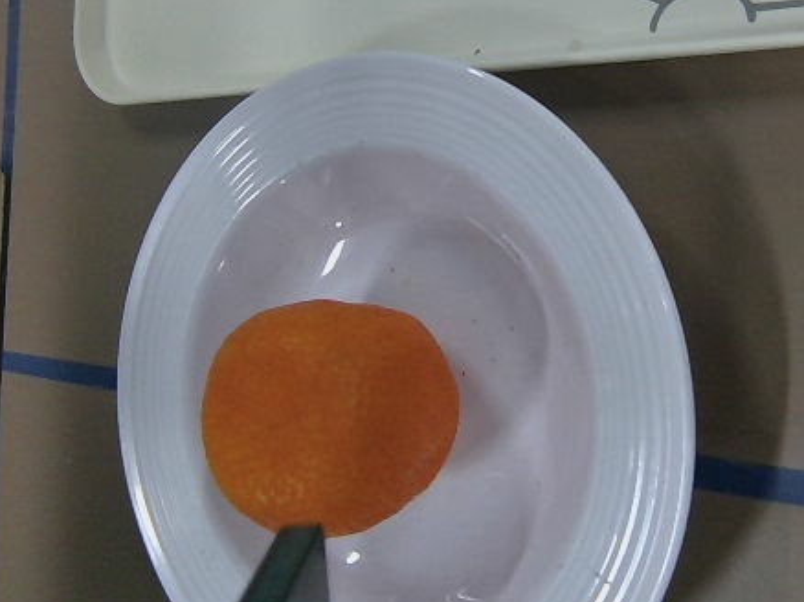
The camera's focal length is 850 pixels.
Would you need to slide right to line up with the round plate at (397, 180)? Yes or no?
No
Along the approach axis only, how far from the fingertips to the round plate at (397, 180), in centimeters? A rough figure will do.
13cm
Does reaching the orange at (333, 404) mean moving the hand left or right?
Left
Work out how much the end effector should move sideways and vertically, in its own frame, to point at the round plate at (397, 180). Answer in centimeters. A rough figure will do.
5cm left / 6cm up
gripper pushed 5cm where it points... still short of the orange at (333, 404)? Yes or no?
Yes
